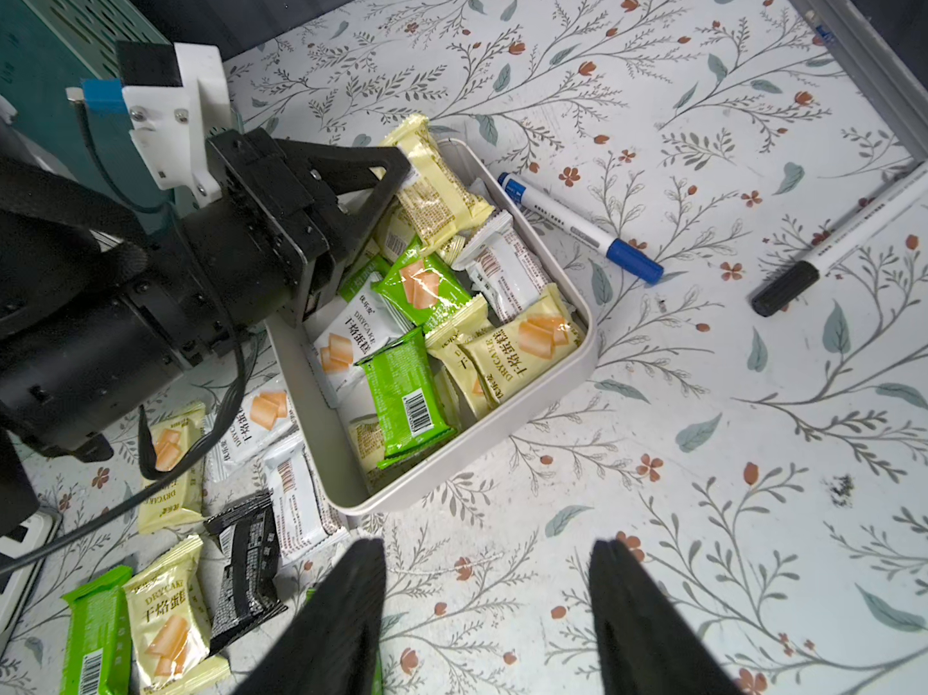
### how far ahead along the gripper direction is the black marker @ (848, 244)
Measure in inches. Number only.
7.6

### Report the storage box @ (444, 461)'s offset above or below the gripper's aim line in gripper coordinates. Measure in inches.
3.8 down

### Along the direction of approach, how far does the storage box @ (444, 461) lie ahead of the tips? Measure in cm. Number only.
12.8

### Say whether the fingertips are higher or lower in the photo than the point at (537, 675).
Higher.

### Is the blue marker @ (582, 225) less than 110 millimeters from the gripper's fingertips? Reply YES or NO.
NO.

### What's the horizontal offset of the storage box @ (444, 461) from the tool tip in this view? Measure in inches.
1.2 left

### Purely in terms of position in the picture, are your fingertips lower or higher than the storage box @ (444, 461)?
Lower.

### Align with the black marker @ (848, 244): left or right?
right

